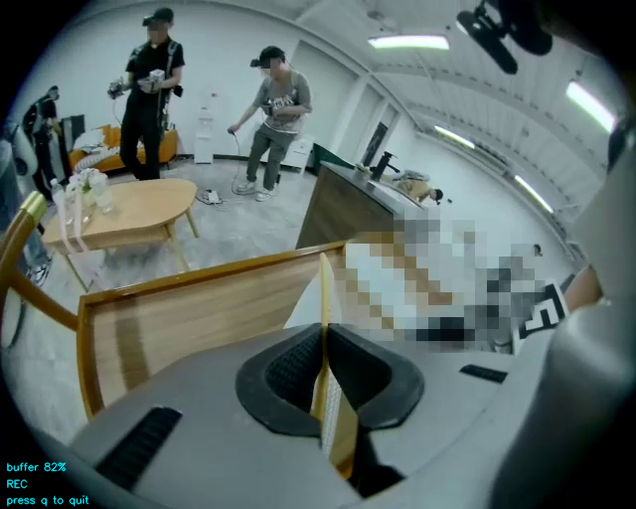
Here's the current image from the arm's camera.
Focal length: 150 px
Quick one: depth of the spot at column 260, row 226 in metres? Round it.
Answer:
1.3
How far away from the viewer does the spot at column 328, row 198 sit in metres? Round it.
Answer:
0.7
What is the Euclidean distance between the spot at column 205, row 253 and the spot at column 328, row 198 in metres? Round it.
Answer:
0.9
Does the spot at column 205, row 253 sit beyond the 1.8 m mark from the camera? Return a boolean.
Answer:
false
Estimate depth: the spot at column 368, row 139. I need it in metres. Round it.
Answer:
3.3
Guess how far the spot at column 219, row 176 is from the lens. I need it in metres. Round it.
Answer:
1.7
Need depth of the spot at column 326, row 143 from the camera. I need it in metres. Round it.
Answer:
3.0
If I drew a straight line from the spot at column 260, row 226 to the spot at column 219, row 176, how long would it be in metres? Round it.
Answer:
1.2
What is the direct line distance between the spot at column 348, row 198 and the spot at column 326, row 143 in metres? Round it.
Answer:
3.4
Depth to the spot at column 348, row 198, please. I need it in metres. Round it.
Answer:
0.6
